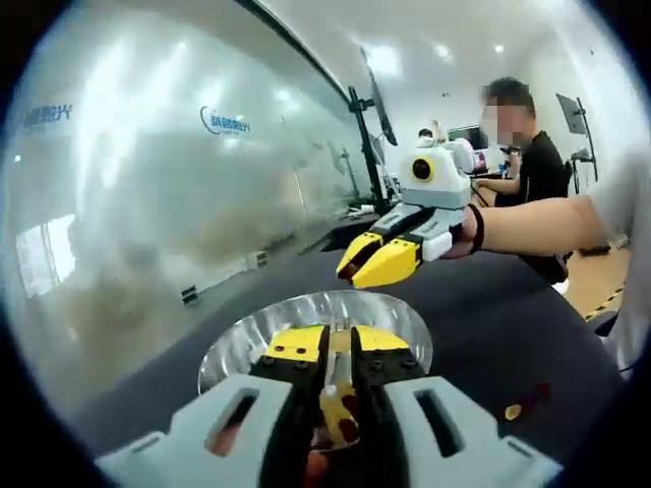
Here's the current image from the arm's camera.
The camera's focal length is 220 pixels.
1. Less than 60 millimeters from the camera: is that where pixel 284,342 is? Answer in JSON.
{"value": false}
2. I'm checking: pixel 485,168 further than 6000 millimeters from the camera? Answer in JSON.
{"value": false}
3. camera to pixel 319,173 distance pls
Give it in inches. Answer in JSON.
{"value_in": 56.0}
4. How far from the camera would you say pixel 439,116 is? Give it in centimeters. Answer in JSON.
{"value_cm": 282.4}
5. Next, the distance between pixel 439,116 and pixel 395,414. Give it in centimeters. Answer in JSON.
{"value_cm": 388.8}
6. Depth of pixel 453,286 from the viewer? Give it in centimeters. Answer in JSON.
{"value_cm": 35.3}
